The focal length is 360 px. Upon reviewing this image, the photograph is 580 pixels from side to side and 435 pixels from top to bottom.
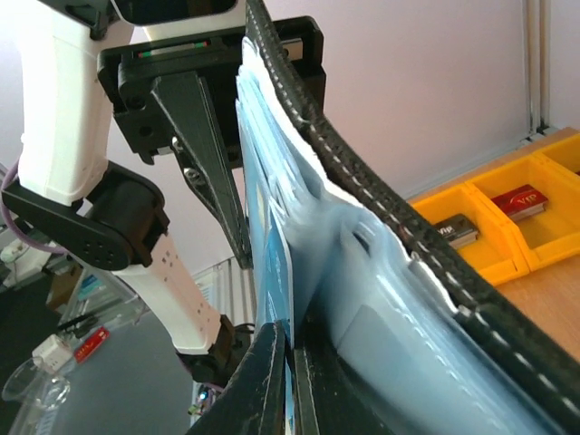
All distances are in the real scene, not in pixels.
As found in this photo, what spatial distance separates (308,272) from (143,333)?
84.0cm

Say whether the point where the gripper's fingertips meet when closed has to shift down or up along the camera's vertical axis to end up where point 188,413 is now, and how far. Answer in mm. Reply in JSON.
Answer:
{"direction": "down", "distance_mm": 308}

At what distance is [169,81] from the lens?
0.463 feet

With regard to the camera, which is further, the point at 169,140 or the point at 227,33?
the point at 169,140

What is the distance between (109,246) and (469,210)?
56.3 cm

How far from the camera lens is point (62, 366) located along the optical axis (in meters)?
0.831

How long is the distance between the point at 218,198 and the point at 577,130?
84.6cm

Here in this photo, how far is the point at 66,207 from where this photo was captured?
32.7 cm

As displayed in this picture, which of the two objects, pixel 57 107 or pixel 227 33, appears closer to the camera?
pixel 227 33

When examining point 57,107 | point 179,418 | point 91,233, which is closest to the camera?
point 57,107

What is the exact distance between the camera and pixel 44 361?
802mm

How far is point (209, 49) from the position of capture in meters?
0.149

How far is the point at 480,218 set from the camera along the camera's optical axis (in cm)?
58.2

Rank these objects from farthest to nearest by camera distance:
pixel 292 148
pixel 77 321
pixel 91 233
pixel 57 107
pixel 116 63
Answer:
pixel 77 321, pixel 91 233, pixel 57 107, pixel 116 63, pixel 292 148

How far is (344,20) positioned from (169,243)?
481 mm

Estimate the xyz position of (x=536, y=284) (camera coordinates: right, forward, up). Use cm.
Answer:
(36.6, 52.0, -10.2)

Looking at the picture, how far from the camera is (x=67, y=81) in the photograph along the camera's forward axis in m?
0.250

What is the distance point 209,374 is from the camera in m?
0.528

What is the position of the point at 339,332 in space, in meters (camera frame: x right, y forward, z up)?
(0.012, 0.082, -0.027)

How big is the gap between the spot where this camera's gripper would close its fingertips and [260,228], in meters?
0.032

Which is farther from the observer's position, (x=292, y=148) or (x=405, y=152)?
(x=405, y=152)

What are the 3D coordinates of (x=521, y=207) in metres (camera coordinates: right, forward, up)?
(0.398, 0.600, 0.012)

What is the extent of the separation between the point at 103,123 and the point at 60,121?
0.032 m

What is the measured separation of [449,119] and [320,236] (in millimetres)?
788

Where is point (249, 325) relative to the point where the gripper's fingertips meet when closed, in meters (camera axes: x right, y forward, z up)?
(-0.073, 0.585, -0.178)

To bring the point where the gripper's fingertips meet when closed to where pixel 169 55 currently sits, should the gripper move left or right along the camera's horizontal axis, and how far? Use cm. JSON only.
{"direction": "left", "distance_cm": 5.0}

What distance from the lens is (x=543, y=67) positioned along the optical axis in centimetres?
70.0
